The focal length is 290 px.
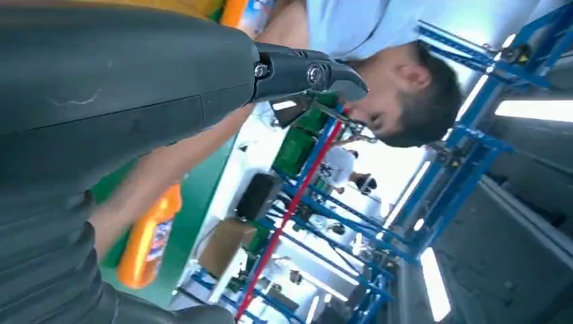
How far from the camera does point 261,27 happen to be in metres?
0.531

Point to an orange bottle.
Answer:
(145,246)
